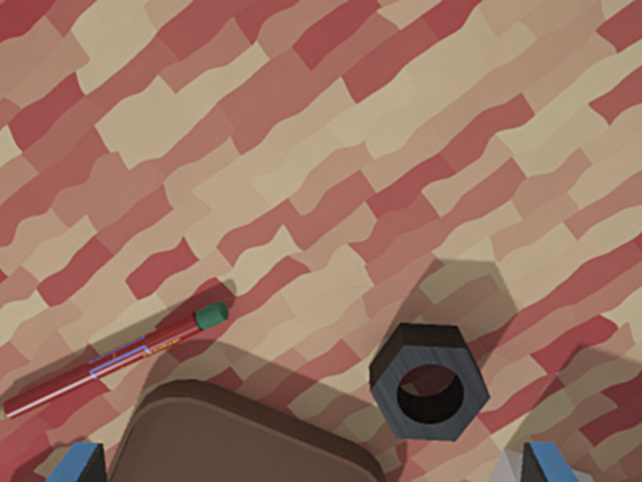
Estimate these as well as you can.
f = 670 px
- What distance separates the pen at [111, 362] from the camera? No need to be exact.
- Somewhere near 10 inches.
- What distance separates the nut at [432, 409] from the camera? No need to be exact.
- Somewhere near 10 inches.
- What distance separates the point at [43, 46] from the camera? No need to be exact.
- Somewhere near 9 inches.
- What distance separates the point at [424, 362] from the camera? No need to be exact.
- Somewhere near 9 inches.
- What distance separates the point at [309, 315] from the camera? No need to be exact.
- Somewhere near 10 inches.
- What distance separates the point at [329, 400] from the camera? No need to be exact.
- Somewhere near 11 inches.
